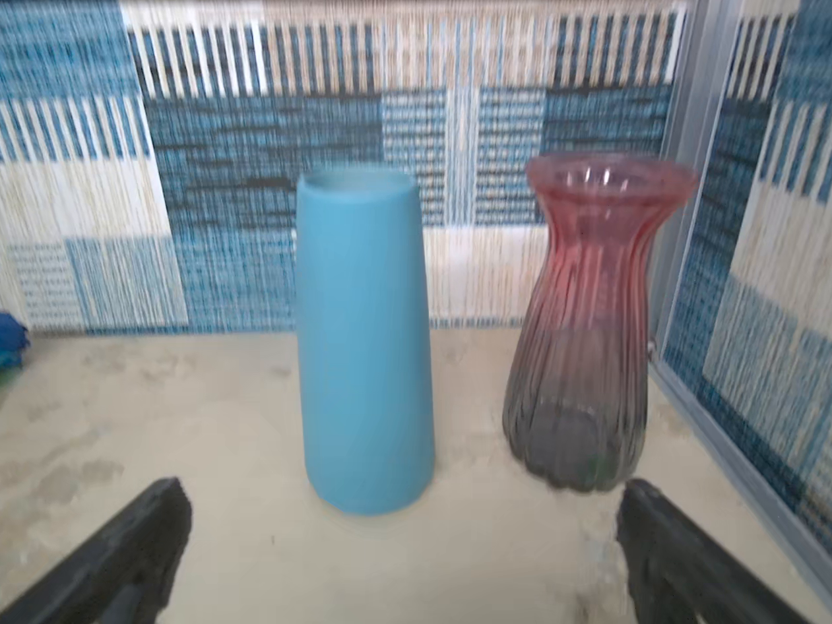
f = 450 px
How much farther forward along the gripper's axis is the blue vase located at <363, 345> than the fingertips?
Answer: The blue vase located at <363, 345>: 150 mm.
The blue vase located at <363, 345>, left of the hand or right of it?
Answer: That's left.
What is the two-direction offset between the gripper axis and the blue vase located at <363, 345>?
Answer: Move 19 mm to the left and 74 mm down.
